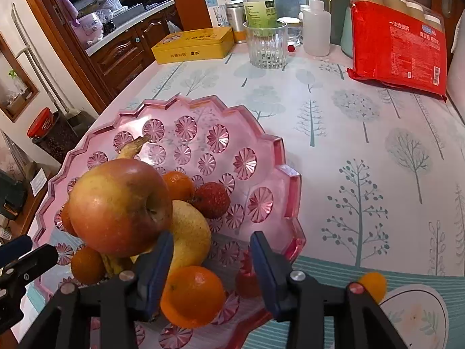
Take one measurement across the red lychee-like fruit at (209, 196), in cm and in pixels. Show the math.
Physical size ≈ 3.4 cm
Edges: (199, 186), (225, 212)
Size in pixels = √((225 - 199)² + (212 - 186)²) = 37 px
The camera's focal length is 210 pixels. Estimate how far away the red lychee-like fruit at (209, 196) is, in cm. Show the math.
Depth = focal length · physical size / size in pixels = 210 · 3.4 / 37 = 19.3 cm
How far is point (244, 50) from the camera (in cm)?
39.5
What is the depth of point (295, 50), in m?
0.365
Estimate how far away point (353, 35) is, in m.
0.226
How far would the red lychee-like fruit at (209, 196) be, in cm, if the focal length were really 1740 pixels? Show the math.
Depth = focal length · physical size / size in pixels = 1740 · 3.4 / 37 = 159.9 cm
